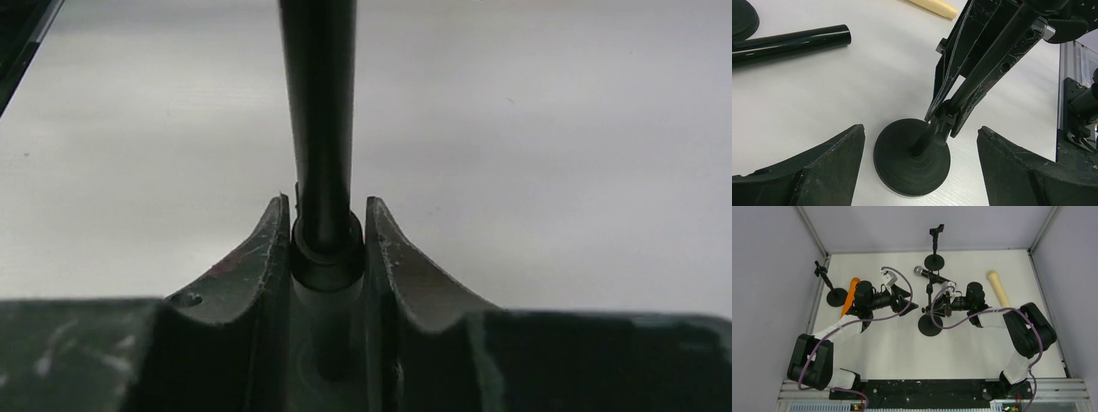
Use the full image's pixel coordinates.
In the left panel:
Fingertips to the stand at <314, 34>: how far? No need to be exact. The stand at <314, 34> lies roughly 9 centimetres from the fingertips.
